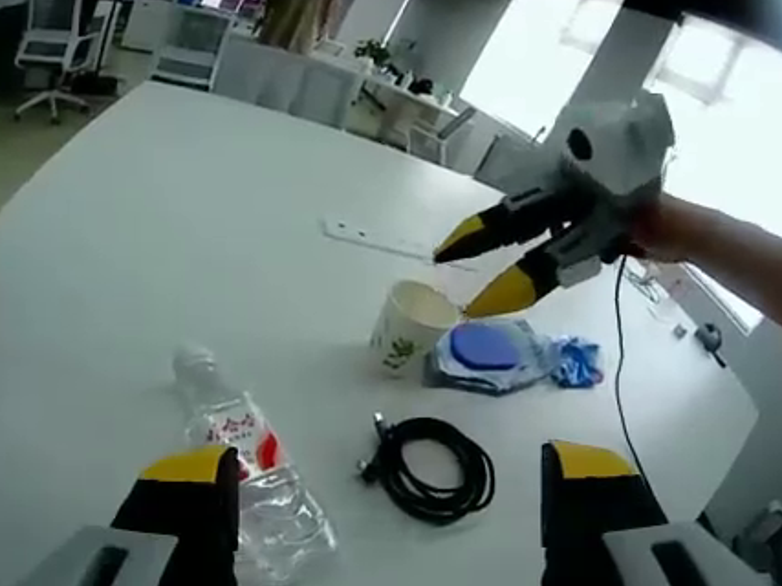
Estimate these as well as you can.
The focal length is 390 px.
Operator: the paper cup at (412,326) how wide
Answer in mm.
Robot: The paper cup at (412,326): about 59 mm.
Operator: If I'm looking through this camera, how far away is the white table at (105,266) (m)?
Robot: About 0.310 m from the camera.
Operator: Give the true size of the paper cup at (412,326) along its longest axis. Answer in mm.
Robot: Somewhere around 92 mm.
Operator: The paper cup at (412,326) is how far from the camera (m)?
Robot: About 0.340 m.
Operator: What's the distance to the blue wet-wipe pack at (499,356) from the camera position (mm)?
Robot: Maybe 476 mm.
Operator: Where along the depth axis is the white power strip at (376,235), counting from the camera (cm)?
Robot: Estimated at 61.7 cm.
